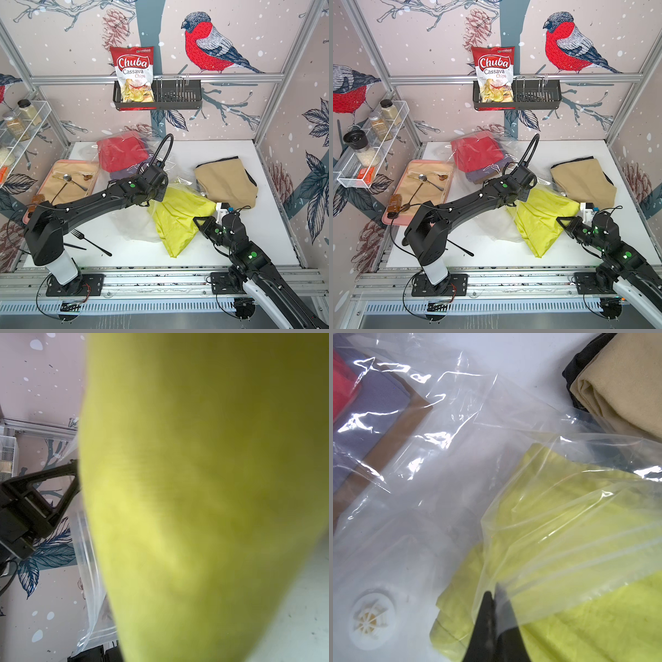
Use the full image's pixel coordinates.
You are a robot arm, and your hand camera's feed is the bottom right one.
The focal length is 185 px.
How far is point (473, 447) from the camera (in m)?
0.264
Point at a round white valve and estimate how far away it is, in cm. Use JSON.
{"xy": [372, 617], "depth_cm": 21.7}
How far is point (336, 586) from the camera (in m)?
0.226
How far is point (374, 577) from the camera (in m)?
0.227
